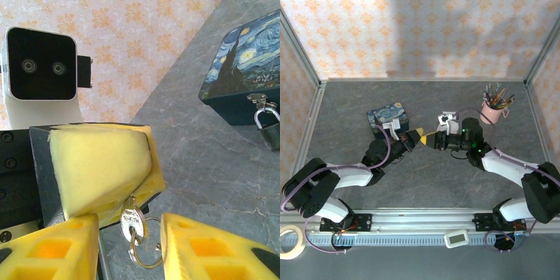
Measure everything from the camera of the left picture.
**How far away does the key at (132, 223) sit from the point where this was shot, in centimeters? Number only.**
9.4

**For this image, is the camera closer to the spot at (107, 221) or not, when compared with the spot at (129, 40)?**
yes

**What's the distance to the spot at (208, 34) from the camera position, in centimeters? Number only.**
56.6

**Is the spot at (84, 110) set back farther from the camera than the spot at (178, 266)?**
yes

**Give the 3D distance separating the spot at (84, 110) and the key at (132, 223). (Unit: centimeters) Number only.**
62.3

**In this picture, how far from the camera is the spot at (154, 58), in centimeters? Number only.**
69.5

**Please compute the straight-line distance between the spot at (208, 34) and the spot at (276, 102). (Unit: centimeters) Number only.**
38.0

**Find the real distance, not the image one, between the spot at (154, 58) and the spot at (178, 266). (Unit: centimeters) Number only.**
69.4

